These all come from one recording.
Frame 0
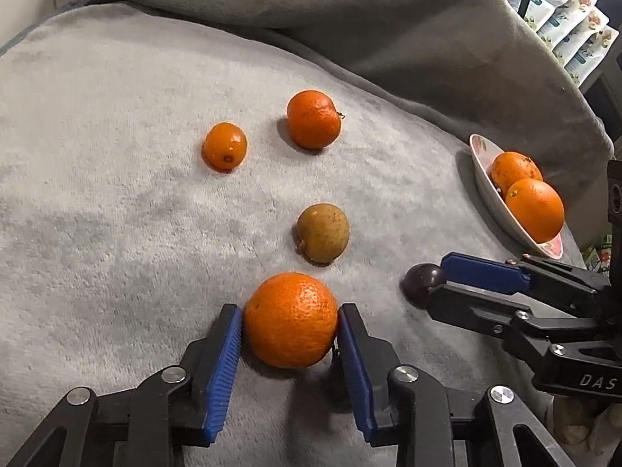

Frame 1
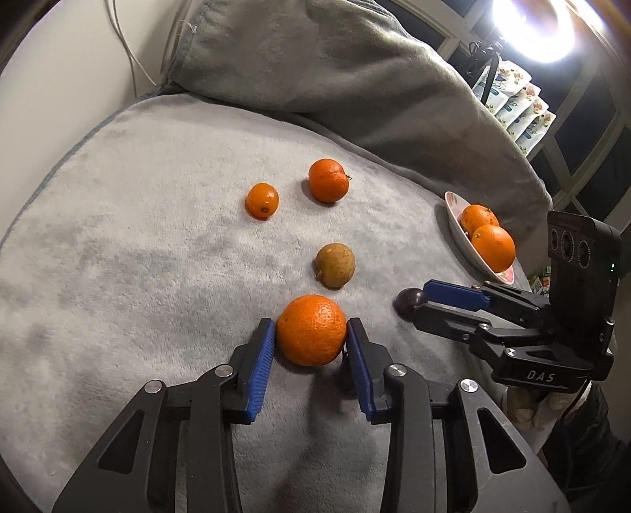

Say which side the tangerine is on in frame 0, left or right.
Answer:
right
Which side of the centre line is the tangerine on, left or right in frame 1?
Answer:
right
